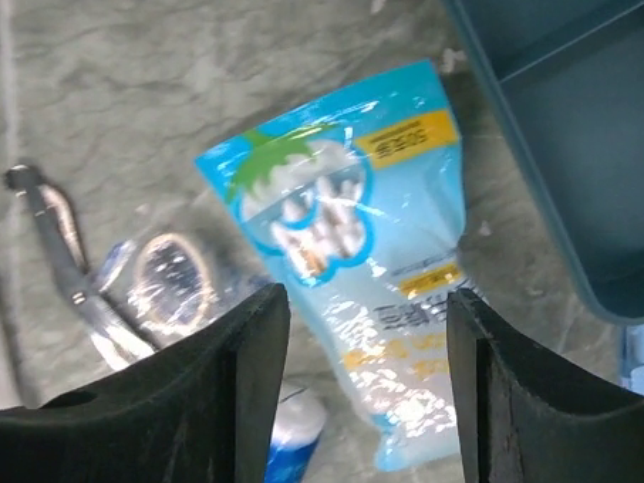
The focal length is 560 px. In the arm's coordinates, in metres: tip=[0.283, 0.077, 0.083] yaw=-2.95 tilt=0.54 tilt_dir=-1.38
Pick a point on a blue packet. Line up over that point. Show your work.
Blue packet: at (341, 189)
Going straight down, the gripper lands at: (379, 233)
Offset right in the image ≈ -0.014 m
Offset up in the image ≈ 0.014 m
Image right, in the arm's axes = (cos(yaw), sin(yaw)) = (cos(-2.95), sin(-2.95)) = (-0.982, -0.190)
Image up, in the arm's axes = (-sin(yaw), cos(yaw)) = (0.190, -0.982)
Move = offset right · image right + offset up · image up = -0.014 · (-0.982, -0.190) + 0.014 · (0.190, -0.982) = (0.016, -0.011) m
Target = tip + move = (0.283, 0.077) + (0.016, -0.011) = (0.299, 0.066) m
Length of the move = √(0.016² + (-0.011)²) = 0.019 m
Already lined up (within 0.02 m)? 0.019 < 0.02, so yes
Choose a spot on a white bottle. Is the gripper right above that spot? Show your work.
White bottle: at (300, 418)
Going straight down, the gripper lands at: (379, 233)
Offset right in the image ≈ -0.032 m
Offset up in the image ≈ -0.081 m
Image right, in the arm's axes = (cos(yaw), sin(yaw)) = (cos(-2.95), sin(-2.95)) = (-0.982, -0.190)
Image up, in the arm's axes = (-sin(yaw), cos(yaw)) = (0.190, -0.982)
Move = offset right · image right + offset up · image up = -0.032 · (-0.982, -0.190) + (-0.081) · (0.190, -0.982) = (0.016, 0.086) m
Target = tip + move = (0.283, 0.077) + (0.016, 0.086) = (0.299, 0.163) m
Length of the move = √(0.016² + 0.086²) = 0.087 m
Lined up (within 0.02 m)? 0.087 ≥ 0.02, so no
